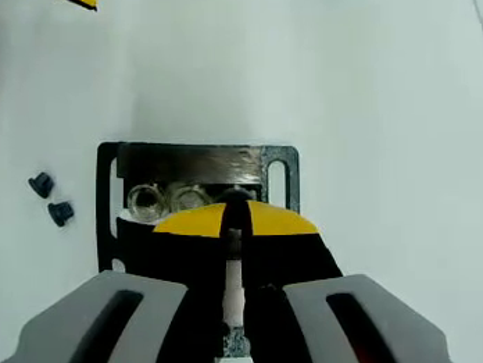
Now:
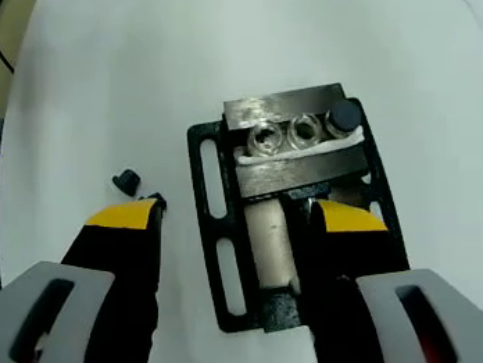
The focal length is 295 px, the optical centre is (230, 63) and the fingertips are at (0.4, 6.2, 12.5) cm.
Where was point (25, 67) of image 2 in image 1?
out of view
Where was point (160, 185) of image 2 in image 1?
[71, 192]
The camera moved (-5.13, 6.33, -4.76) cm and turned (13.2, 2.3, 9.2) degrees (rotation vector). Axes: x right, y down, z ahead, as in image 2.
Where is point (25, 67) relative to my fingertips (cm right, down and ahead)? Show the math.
In image 1: out of view, so can't triangulate
Depth: about 25.1 cm
Right of the camera: about -21.1 cm
Down from the camera: about 0.4 cm
Offset = (right, down, depth) - fingertips = (-21.1, 0.4, 25.1) - (0.4, 6.2, 12.5) = (-21.5, -5.8, 12.6) cm
Between the fingers? no
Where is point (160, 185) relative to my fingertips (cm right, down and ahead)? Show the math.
In image 1: (71, 192)
Lens distortion: too large to triangulate
Depth: about 19.3 cm
Right of the camera: about -5.0 cm
Down from the camera: about 8.6 cm
Offset = (right, down, depth) - fingertips = (-5.0, 8.6, 19.3) - (0.4, 6.2, 12.5) = (-5.4, 2.4, 6.8) cm
Between the fingers? no
